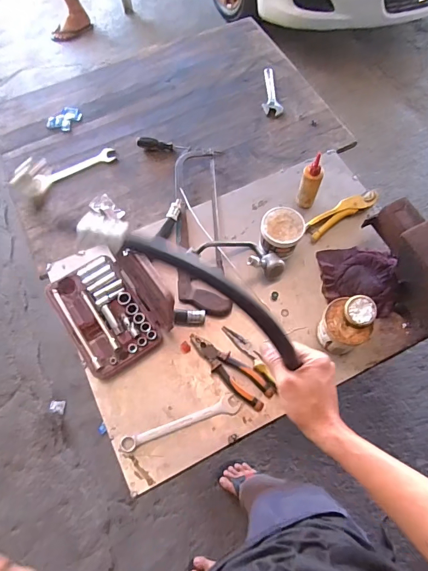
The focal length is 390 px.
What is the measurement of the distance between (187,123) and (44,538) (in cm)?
145.8

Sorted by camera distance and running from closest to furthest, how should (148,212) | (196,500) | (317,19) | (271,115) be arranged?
(148,212) < (271,115) < (196,500) < (317,19)

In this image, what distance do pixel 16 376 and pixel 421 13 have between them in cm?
276.8

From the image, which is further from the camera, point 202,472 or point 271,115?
point 202,472

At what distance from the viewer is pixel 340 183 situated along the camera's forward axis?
1005 mm

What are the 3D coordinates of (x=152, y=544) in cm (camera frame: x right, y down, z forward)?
(-21.2, 89.2, 135.3)

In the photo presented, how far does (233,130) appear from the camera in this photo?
1.095 m

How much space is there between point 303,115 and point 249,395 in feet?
2.577

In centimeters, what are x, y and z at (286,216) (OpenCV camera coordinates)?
(15.4, -14.7, 83.4)

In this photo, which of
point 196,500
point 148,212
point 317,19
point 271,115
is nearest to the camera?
point 148,212

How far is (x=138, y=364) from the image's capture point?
79.0cm

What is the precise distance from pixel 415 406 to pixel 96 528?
4.119ft

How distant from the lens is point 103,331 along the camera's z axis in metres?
0.794

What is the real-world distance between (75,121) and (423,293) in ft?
3.315

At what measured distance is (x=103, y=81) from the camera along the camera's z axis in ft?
3.881

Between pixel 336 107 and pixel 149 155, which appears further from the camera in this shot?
pixel 336 107

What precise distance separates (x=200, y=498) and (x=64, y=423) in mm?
590

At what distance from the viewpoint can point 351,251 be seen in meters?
0.886

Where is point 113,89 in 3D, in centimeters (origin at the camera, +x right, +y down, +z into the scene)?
(-29.9, -57.9, 116.3)

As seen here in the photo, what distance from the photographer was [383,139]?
2.015 metres

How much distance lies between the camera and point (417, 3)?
2.063 meters

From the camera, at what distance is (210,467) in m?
1.443

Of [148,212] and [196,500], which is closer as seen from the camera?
[148,212]
